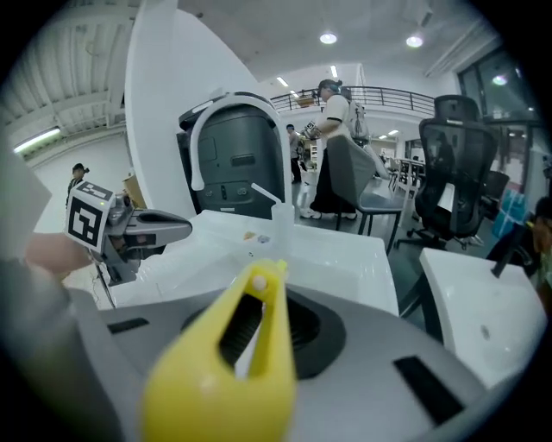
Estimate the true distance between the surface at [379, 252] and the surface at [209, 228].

21.8 in.

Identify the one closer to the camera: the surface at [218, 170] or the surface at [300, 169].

The surface at [218, 170].

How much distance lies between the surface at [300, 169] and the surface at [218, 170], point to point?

124.4 in.

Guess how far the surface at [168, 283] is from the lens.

11.6 in.

